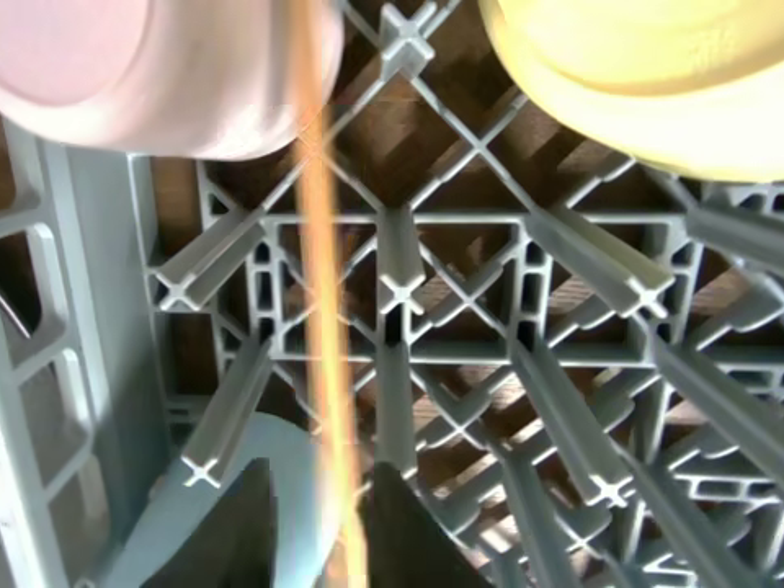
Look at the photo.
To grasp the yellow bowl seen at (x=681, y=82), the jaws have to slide right.
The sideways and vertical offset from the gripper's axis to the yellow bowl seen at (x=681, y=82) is 6.7 centimeters right and 6.6 centimeters up.
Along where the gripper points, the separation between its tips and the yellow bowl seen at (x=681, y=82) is 3.3 centimeters.
